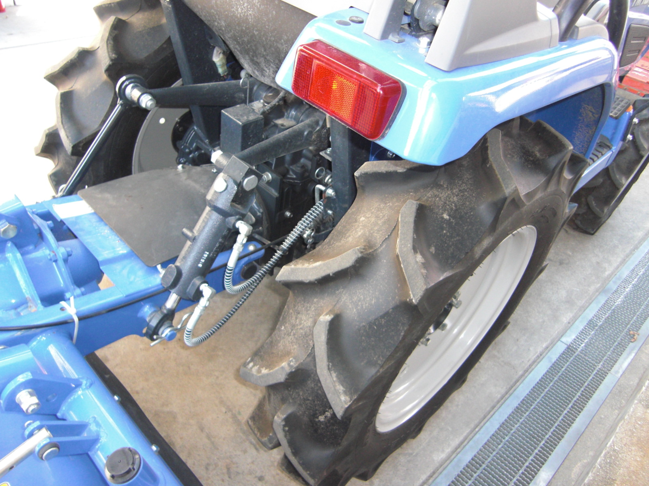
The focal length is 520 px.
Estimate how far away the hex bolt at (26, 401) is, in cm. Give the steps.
Edge pixels: (20, 390), (36, 411)
Real span ≈ 3.2 cm
Span in pixels = √((36 − 20)² + (411 − 390)²) = 26 px
Distance = focal length × real span / span in pixels = 520 × 3.2 / 26 = 64.0 cm
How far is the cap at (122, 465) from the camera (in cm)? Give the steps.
Edge pixels: (122, 447), (122, 483)
Real span ≈ 4.4 cm
Span in pixels = 483 − 447 = 36 px
Distance = focal length × real span / span in pixels = 520 × 4.4 / 36 = 63.6 cm
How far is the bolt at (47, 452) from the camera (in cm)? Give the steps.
Edge pixels: (39, 457), (59, 445)
Real span ≈ 2.7 cm
Span in pixels = √((59 − 39)² + (457 − 445)²) = 23 px
Distance = focal length × real span / span in pixels = 520 × 2.7 / 23 = 61.0 cm
